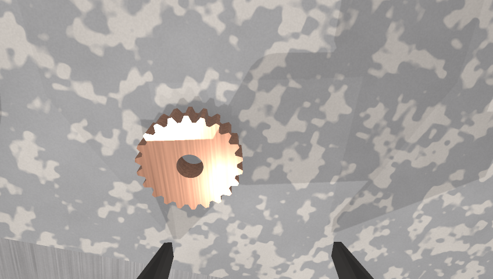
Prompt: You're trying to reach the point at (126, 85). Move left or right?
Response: Left

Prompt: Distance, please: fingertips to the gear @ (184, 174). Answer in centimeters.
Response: 5.2 centimeters

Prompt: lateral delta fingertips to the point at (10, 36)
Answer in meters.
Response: 0.087 meters left

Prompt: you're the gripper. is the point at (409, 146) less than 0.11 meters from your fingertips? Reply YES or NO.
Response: YES

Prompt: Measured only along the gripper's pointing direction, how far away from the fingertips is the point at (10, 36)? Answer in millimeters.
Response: 6 millimeters

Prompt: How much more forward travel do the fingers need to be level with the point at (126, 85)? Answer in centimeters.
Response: 0.7 centimeters

